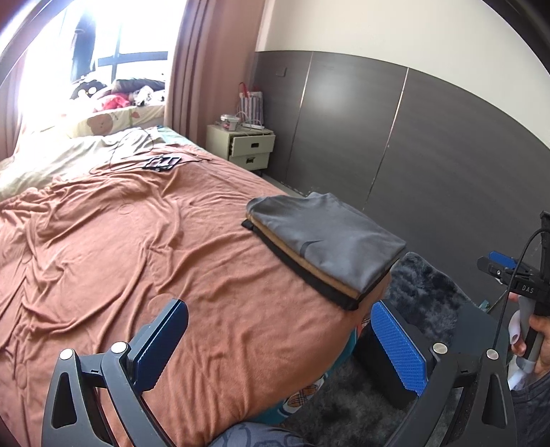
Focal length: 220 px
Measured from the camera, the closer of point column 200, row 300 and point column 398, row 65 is point column 200, row 300.
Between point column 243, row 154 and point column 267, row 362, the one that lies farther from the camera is point column 243, row 154.
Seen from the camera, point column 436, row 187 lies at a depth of 100.3cm.
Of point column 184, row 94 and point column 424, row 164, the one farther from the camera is point column 184, row 94.
